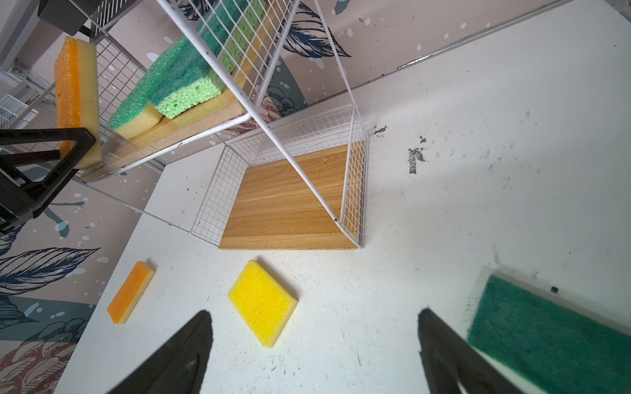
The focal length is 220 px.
Seen from the reverse side of a transparent slide of this photo, which side of the orange sponge at [132, 289] is the green sponge at [566, 352] on: right or left?
[A] left
[B] right
Answer: [A]
If the image centre were the origin and the x-axis pointed left, would the green sponge at [566, 352]'s x value be negative or positive?
[A] negative
[B] positive
Answer: [A]
Always grabbing the leftmost remaining item in view, which of the yellow sponge at [264, 302] or the orange sponge at [132, 289] gets picked second?
[A] the yellow sponge
[B] the orange sponge
Answer: [A]
